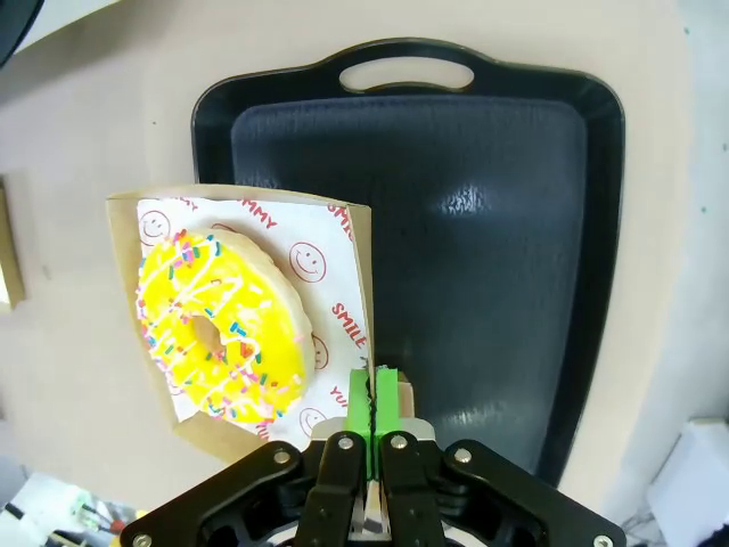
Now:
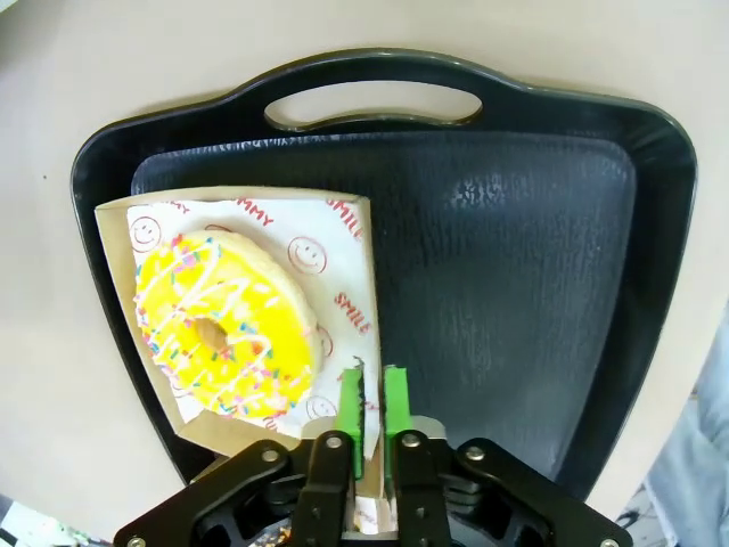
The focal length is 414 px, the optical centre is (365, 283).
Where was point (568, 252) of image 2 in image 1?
[545, 183]
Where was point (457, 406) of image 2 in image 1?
[468, 316]
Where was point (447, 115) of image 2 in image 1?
[452, 84]
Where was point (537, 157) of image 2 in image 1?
[515, 115]
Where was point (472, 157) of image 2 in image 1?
[471, 114]
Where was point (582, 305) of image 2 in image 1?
[560, 228]
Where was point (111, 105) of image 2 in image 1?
[218, 75]
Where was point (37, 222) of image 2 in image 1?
[136, 163]
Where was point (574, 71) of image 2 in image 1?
[538, 58]
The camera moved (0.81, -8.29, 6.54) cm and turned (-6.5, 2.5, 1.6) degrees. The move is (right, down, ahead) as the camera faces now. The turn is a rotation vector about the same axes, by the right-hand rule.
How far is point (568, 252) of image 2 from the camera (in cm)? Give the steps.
Same point in image 1: (545, 183)
Lens distortion: too large to triangulate
Depth by eye ≈ 18.3 cm
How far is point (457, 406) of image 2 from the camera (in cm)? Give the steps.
Same point in image 1: (468, 316)
Lens distortion: small
With the camera's turn undone = (468, 316) rotated by (6.5, -2.5, -1.6) degrees = (449, 266)
Disparity in y = 266 - 406 = -140 px
Pixels from centre = 266 - 283 = -17 px
Depth = (focal length * move down - pixels from centre * move ahead) / disparity = (414 * (-8.29) - (-17) * 6.54) / (-140) = (-3432.06 - (-111.18)) / (-140) = -3320.88 / (-140) = 23.7 cm
